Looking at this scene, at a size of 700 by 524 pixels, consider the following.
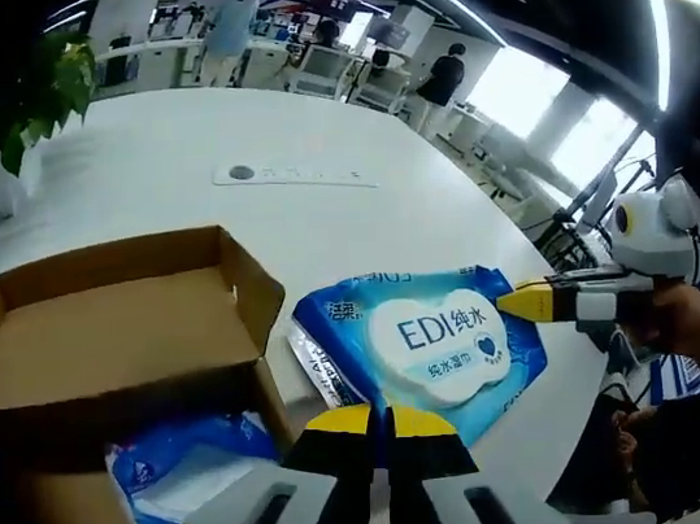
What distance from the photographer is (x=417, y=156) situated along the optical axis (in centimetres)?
73.4

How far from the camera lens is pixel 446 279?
184 millimetres

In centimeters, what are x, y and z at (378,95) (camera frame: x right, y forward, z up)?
(26.6, 267.4, 189.2)

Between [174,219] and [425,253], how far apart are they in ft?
1.155

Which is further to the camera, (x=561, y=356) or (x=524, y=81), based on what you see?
(x=524, y=81)

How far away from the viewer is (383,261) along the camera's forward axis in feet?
1.167

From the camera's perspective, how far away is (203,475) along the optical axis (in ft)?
0.332

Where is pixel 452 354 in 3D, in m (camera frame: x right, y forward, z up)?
(0.058, 0.143, -0.053)

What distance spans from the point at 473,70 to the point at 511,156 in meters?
2.049

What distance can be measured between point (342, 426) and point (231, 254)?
0.536 ft

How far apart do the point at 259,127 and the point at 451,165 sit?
1.960 ft

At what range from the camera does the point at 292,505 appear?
4.2cm

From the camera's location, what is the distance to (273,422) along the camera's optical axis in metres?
0.122

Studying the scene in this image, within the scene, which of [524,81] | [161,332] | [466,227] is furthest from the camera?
[524,81]

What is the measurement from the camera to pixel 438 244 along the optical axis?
0.434 m

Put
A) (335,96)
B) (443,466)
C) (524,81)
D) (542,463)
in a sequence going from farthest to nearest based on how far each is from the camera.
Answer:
1. (524,81)
2. (335,96)
3. (542,463)
4. (443,466)

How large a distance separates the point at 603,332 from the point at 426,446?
70.7 cm

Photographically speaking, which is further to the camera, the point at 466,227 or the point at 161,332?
the point at 466,227

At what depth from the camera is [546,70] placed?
2774mm

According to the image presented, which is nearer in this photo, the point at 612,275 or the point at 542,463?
the point at 612,275

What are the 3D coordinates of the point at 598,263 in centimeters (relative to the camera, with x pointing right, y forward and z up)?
(69.8, 54.1, 0.8)

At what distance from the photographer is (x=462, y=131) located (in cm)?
381.3

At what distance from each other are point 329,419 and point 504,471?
10.03 inches
